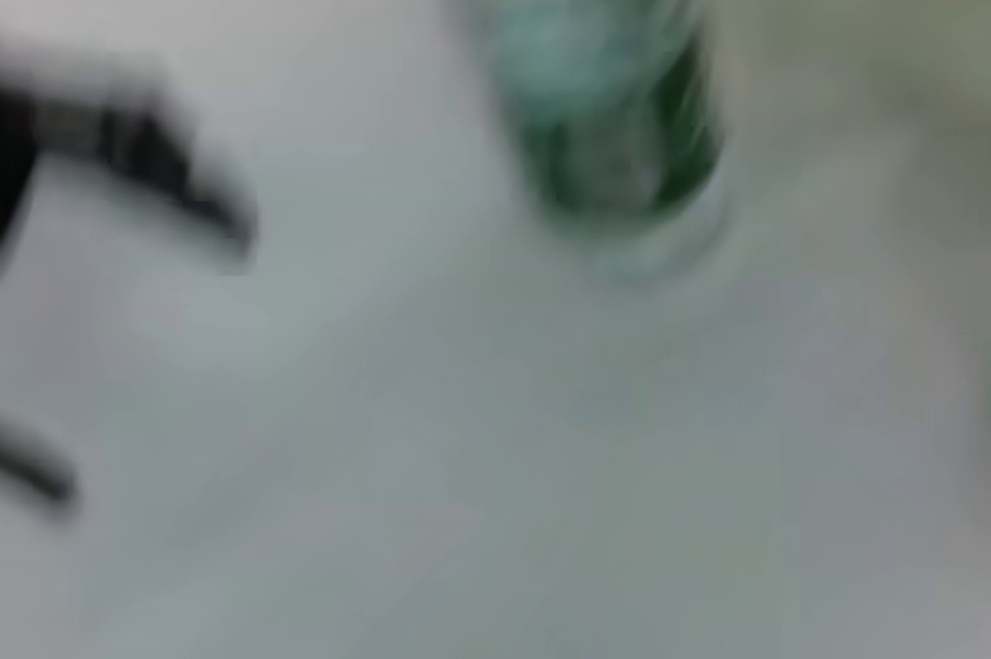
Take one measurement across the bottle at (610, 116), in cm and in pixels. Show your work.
True size ≈ 5.2 cm
Endpoints: (510, 133), (711, 100)
Size in pixels = sqrt((711 - 510)^2 + (133 - 100)^2) = 204 px
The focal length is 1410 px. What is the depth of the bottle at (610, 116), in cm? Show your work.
Distance from the camera = focal length * true size / size in pixels = 1410 * 5.2 / 204 = 35.9 cm
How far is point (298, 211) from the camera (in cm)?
45.3
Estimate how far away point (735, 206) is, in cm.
41.5
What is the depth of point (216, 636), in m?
0.39
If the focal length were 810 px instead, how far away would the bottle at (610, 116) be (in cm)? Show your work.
Distance from the camera = focal length * true size / size in pixels = 810 * 5.2 / 204 = 20.6 cm
